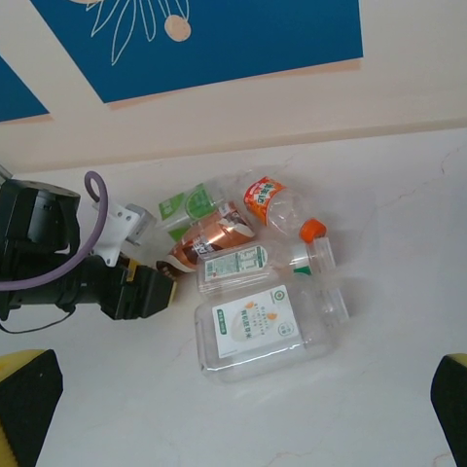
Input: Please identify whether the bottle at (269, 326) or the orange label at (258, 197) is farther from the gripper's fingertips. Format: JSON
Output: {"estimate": "orange label"}
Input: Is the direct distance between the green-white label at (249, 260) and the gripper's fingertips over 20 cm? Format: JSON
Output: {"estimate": true}
